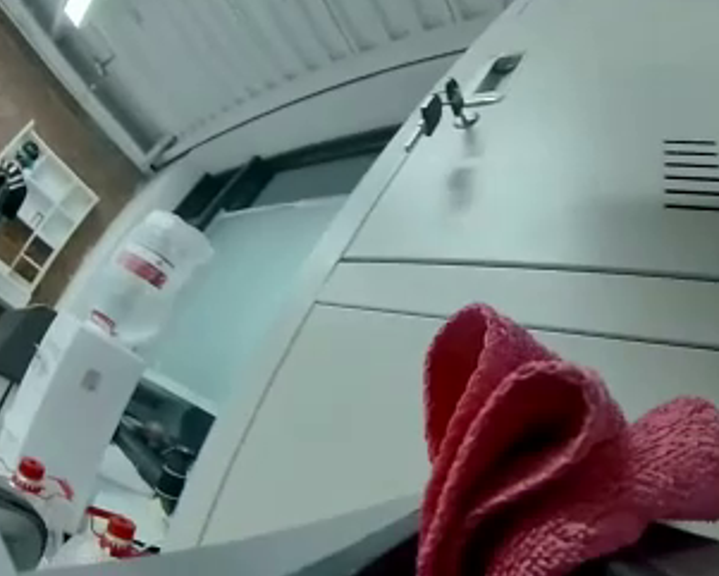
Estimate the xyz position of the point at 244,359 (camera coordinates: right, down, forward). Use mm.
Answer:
(-515, 307, 1637)

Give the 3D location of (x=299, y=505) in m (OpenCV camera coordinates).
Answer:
(-0.030, 0.089, 0.140)

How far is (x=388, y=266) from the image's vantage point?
19.7 cm

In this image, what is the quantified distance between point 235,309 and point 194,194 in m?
2.357

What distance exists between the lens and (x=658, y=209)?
0.123 meters

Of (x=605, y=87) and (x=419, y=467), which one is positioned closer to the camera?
(x=419, y=467)

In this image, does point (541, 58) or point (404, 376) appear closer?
point (404, 376)

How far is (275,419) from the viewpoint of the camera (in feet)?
0.579

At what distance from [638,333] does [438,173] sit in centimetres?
16.5

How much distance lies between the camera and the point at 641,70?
0.192m

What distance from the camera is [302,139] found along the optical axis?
2743 millimetres

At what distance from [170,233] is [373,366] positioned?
1.359 m

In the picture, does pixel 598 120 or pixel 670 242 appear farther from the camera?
pixel 598 120

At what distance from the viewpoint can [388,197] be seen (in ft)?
0.789

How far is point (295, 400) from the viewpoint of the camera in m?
0.177

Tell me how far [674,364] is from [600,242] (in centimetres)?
6.5

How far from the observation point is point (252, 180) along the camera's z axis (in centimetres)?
309.4
